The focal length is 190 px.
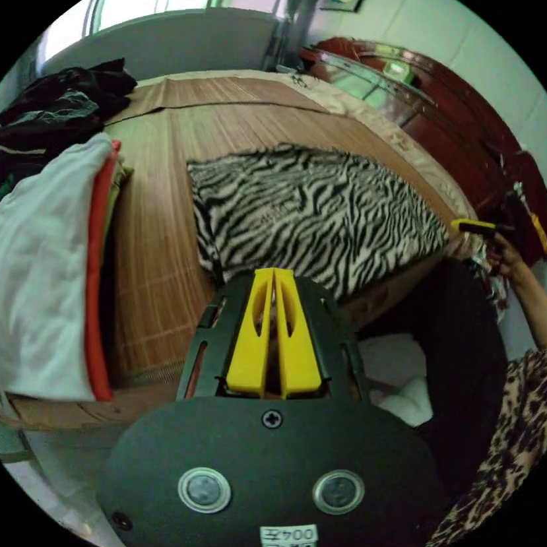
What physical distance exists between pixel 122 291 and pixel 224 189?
0.748 ft

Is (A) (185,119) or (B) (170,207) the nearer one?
(B) (170,207)

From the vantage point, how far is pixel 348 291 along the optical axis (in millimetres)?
266

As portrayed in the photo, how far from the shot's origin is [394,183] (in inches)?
18.46

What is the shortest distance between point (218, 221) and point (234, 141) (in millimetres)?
327

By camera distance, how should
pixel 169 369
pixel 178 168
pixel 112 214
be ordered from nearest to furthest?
pixel 169 369 → pixel 112 214 → pixel 178 168

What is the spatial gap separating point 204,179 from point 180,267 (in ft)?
0.53

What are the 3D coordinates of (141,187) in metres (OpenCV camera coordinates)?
(-0.264, -0.173, 0.296)

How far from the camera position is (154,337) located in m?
0.20

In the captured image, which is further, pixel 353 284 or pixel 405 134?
pixel 405 134

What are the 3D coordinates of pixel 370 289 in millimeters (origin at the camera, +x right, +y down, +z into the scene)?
(168, 28, 298)

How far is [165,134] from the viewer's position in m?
0.39

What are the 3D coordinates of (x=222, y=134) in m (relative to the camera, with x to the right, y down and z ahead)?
(-0.144, -0.391, 0.431)

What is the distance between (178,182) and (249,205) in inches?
6.52

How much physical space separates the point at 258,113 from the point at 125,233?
2.126ft

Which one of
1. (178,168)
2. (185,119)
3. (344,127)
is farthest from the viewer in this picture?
(344,127)

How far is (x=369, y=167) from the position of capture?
1.595 ft

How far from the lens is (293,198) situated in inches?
12.84

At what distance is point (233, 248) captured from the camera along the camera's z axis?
0.25 m

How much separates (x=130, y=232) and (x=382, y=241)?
45.9cm

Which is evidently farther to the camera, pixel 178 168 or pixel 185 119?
pixel 185 119

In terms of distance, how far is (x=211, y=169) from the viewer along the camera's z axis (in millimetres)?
310

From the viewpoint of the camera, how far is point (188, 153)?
1.200 feet
